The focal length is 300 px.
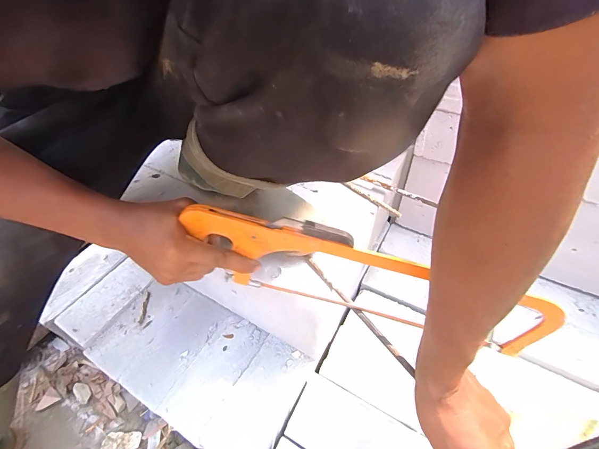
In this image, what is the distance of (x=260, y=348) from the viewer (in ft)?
1.79

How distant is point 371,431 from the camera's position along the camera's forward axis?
459 millimetres

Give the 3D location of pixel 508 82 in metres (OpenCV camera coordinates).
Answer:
(0.089, -0.060, 0.128)

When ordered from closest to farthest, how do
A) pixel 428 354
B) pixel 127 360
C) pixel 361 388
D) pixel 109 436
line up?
pixel 428 354 → pixel 361 388 → pixel 127 360 → pixel 109 436

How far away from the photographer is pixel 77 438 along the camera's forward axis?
2.091 ft

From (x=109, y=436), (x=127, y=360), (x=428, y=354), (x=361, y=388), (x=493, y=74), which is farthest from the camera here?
(x=109, y=436)

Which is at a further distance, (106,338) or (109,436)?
(109,436)

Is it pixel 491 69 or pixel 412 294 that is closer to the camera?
pixel 491 69

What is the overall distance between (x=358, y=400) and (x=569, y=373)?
0.36 metres

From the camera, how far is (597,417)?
457mm

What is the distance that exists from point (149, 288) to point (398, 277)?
528 millimetres

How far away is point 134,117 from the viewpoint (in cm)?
36.0

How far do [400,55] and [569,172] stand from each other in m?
0.10

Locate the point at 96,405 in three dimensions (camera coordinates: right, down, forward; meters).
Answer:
(-0.460, 0.410, 0.681)

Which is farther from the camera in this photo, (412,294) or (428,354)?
(412,294)

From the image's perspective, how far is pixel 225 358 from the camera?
1.797 feet

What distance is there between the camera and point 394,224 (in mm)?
738

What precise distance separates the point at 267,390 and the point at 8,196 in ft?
1.42

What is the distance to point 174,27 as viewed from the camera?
130 millimetres

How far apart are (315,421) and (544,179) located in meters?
0.47

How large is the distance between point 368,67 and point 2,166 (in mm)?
346

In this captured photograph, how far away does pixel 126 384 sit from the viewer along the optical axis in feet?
1.73

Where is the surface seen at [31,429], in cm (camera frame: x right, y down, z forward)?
(-57.4, 44.0, 64.3)
